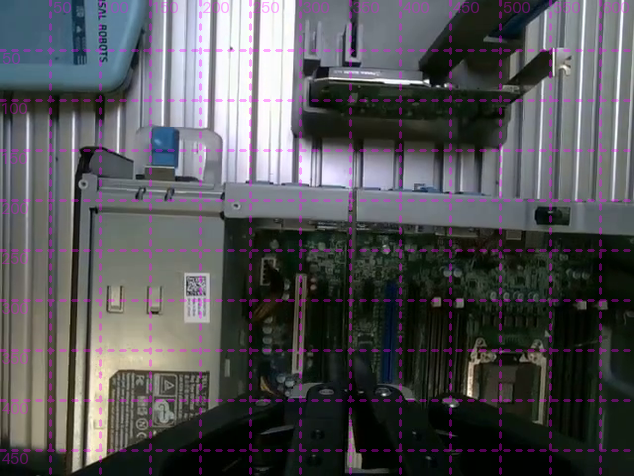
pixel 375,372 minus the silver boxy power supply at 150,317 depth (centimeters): 16
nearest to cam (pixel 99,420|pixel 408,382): pixel 99,420
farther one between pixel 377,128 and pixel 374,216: pixel 377,128
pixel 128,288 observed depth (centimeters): 19
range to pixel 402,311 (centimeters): 35
